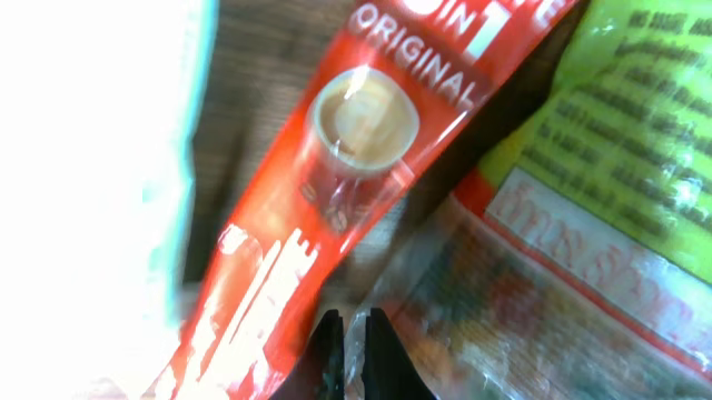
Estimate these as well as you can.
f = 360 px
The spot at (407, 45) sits 6.1 cm from the camera.
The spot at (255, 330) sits 7.9 cm from the camera.
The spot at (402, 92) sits 6.3 cm from the camera.
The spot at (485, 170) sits 9.2 cm from the camera.
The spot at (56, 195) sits 6.8 cm from the camera.
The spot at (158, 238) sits 7.8 cm from the camera.
